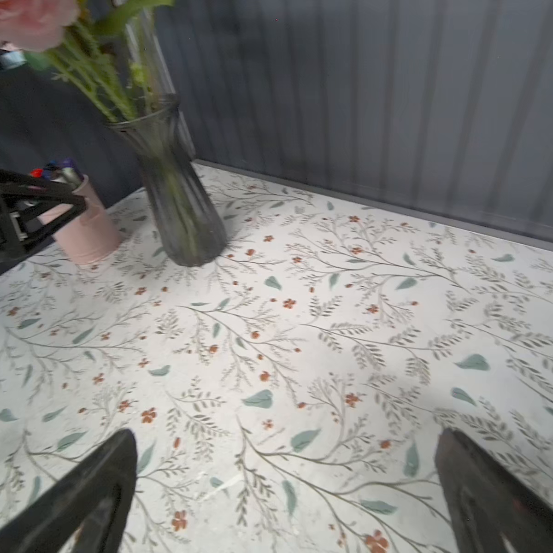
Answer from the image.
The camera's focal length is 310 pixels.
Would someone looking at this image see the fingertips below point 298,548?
no
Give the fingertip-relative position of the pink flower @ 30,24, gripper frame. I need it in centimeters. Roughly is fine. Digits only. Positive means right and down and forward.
-18, -13, 19
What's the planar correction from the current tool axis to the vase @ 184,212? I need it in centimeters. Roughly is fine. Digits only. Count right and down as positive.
-16, 4
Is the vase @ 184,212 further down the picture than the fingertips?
no
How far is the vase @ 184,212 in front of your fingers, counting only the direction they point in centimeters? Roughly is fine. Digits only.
36
